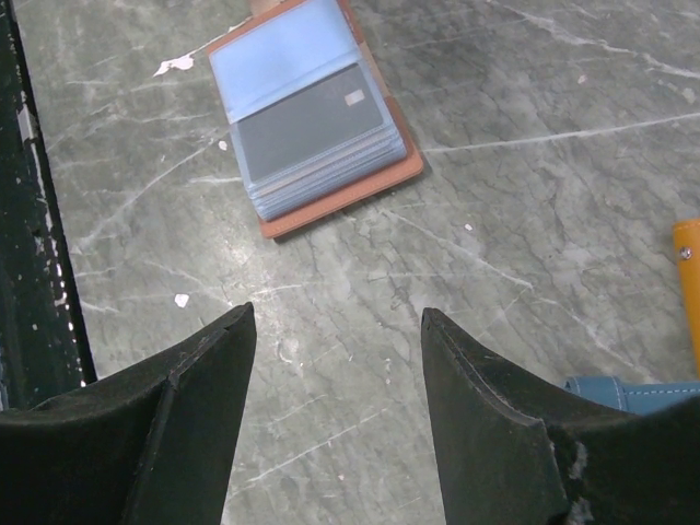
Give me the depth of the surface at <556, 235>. 0.253 meters
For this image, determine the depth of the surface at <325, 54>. 0.303 meters
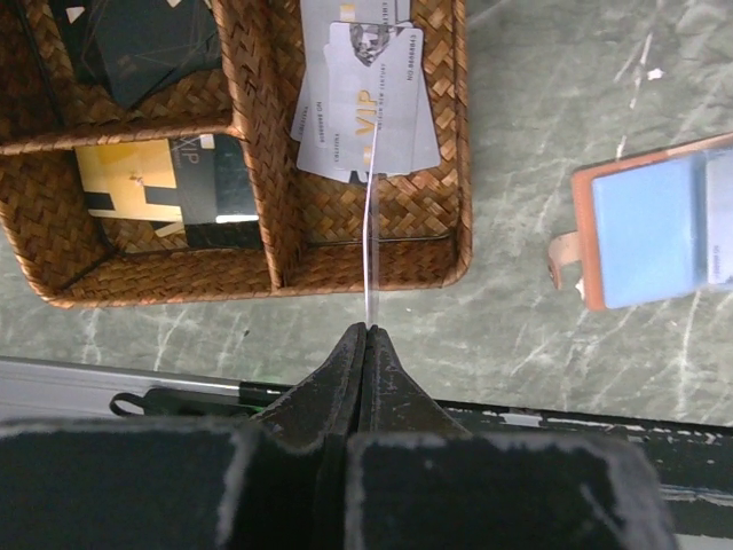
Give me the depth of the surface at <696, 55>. 0.276 meters
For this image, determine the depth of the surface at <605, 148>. 0.304 meters
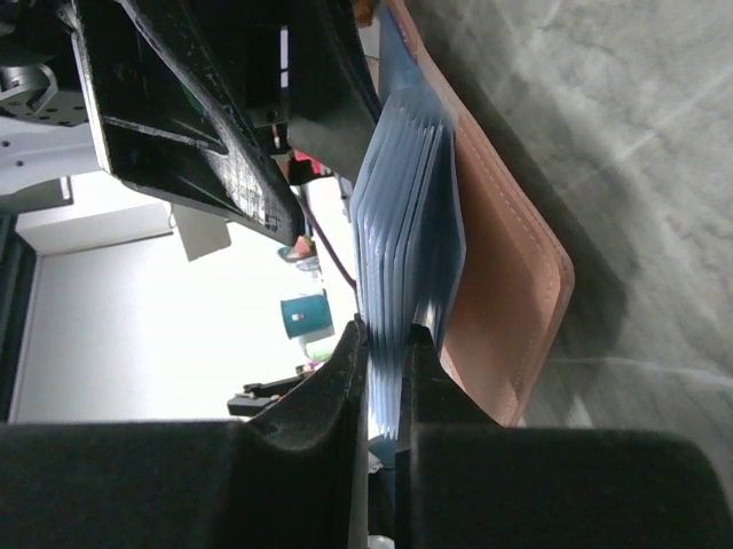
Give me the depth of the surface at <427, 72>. 0.155 meters
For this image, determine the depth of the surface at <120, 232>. 3.667 meters
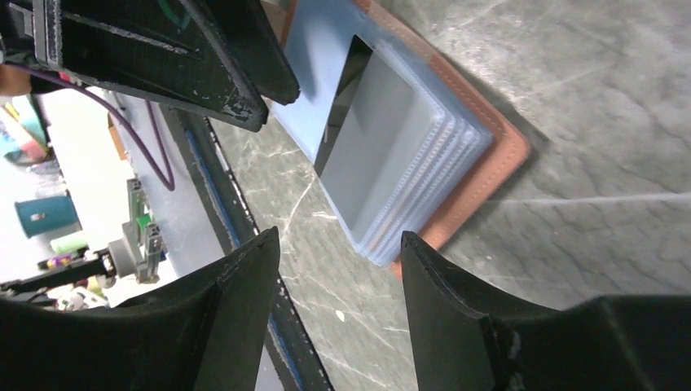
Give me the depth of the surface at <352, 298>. 0.253 meters
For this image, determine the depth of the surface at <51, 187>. 2.477 meters
